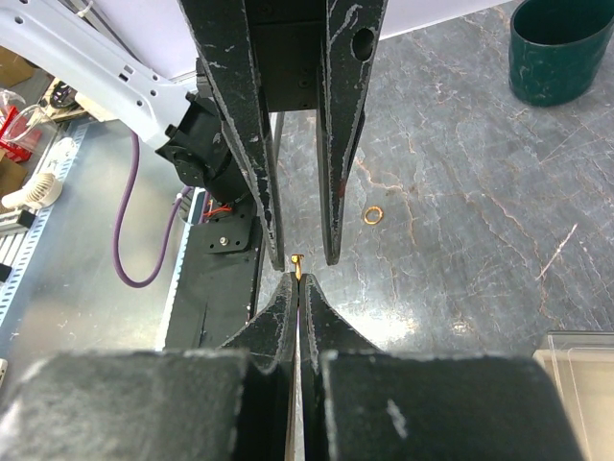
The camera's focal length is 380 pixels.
nearer the camera, the teal mug at (561, 49) or point (312, 158): teal mug at (561, 49)
nearer the camera, point (27, 327) or point (63, 36): point (63, 36)
nearer the camera, point (440, 359) or point (523, 50): point (440, 359)
nearer the camera, point (585, 30) or point (57, 171): point (585, 30)
